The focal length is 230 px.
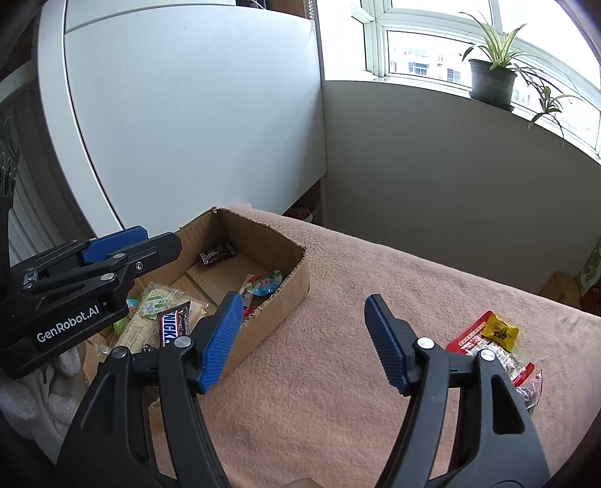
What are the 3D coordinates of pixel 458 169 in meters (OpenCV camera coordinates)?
(0.436, -0.189, 0.514)

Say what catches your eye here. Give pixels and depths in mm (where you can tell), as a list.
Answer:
- box [297,270]: 203 mm
- loose packets [492,349]

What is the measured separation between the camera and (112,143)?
20.0cm

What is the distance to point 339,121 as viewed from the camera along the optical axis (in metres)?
0.63

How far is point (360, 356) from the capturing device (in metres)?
0.19

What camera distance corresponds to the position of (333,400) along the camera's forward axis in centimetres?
16.3

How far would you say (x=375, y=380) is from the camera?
17.2 centimetres

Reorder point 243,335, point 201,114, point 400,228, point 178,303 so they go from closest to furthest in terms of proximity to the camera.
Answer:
1. point 243,335
2. point 178,303
3. point 201,114
4. point 400,228

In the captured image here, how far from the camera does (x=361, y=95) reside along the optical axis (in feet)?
1.78

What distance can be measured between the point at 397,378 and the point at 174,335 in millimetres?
173

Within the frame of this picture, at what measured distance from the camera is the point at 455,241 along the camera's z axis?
0.64 meters

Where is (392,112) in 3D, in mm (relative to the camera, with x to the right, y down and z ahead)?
(247, -339, 531)

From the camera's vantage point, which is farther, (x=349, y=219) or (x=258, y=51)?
(x=349, y=219)

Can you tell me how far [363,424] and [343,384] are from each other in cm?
4.4

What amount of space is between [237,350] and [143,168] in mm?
263

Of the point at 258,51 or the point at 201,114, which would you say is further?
the point at 258,51

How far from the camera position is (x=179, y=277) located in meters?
0.28

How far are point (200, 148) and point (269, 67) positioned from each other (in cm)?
24.4
